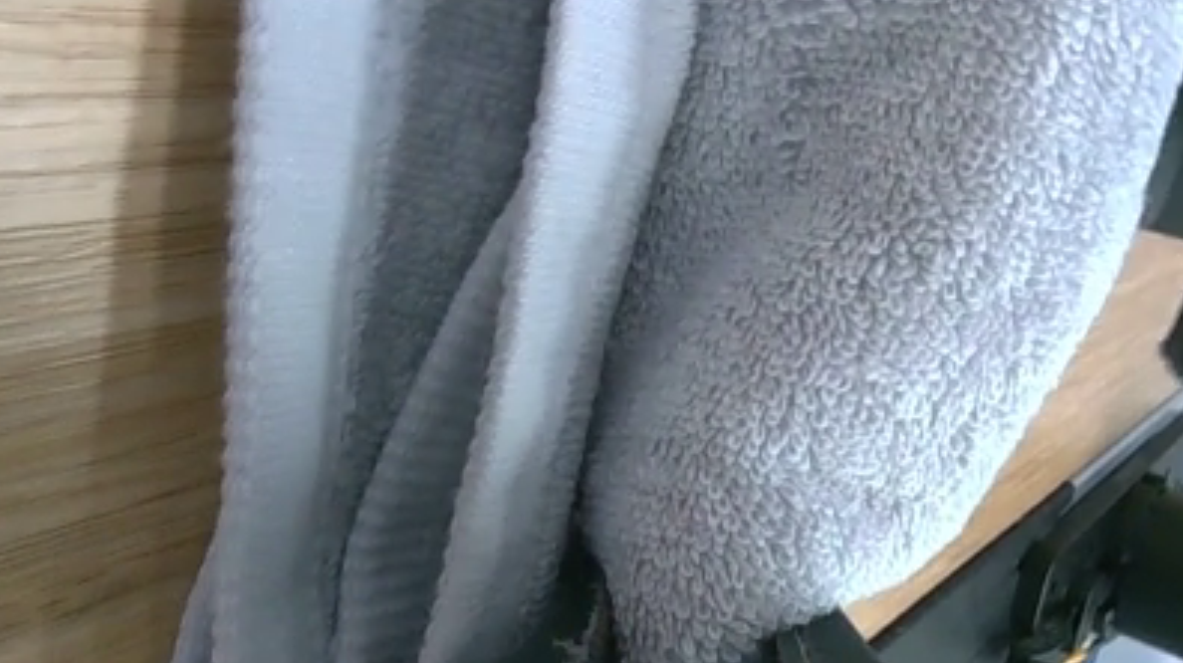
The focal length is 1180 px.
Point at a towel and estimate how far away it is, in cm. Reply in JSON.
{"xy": [712, 73], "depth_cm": 12.3}
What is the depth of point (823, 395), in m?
0.116
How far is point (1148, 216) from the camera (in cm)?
20.8
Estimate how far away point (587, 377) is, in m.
0.124
